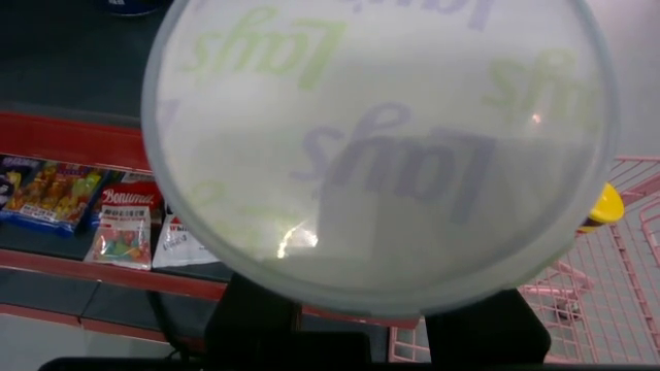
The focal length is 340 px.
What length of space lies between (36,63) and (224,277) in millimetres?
441

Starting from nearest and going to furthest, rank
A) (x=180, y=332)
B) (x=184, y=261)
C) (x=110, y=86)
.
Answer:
(x=110, y=86) < (x=184, y=261) < (x=180, y=332)

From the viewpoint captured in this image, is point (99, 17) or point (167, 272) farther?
point (167, 272)

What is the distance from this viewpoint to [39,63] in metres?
0.319

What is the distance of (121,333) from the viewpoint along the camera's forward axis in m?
0.983

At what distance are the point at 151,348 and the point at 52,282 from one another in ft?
1.187

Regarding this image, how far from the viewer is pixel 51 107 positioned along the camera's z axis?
285 mm

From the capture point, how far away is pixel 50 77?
1.006 ft

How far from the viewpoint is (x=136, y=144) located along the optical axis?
27.5cm

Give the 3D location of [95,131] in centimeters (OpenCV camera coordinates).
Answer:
(-18.9, -4.6, 27.5)

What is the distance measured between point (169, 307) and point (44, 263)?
403mm

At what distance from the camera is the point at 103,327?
3.217 ft

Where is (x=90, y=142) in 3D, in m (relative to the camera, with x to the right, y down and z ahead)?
(-0.197, -0.037, 0.281)

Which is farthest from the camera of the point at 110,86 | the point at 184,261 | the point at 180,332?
the point at 180,332

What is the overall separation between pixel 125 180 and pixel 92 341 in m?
0.603

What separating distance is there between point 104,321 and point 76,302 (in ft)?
0.343

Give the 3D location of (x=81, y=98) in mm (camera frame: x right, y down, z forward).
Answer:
(-213, -77, 292)

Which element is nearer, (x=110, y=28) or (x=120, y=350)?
(x=110, y=28)

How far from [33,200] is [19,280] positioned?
536 mm

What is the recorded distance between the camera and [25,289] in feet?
3.298

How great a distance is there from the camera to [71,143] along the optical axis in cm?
28.3

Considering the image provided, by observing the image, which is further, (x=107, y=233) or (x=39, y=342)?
(x=39, y=342)

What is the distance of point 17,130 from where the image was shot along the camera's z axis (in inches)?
11.21
